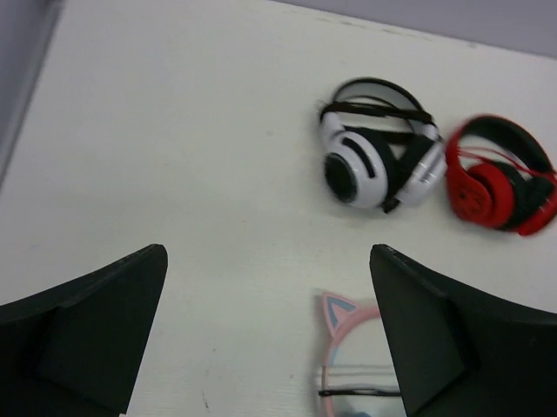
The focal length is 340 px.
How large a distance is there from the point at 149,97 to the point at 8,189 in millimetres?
200

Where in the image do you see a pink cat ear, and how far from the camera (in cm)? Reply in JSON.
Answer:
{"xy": [335, 308], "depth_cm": 41.2}

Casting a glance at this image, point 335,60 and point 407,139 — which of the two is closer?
point 407,139

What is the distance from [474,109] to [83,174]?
1.903 ft

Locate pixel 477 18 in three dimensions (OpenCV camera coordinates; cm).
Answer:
(32.1, -31.7, 54.8)

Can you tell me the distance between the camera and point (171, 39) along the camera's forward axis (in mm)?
485

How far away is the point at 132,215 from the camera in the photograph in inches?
15.97

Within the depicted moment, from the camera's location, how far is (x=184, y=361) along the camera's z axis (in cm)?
37.0

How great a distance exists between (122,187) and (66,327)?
366 millimetres

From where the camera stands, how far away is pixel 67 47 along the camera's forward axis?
1.492ft

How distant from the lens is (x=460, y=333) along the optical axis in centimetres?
7.5

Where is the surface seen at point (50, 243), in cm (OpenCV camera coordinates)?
(-26.2, 3.5, 38.2)

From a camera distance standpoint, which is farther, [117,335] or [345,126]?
[345,126]

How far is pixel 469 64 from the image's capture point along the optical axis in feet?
1.863

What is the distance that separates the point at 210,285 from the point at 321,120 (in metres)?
0.252

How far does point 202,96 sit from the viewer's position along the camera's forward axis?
1.532 ft

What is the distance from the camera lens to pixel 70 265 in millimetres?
379

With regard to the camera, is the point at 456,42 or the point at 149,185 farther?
the point at 456,42
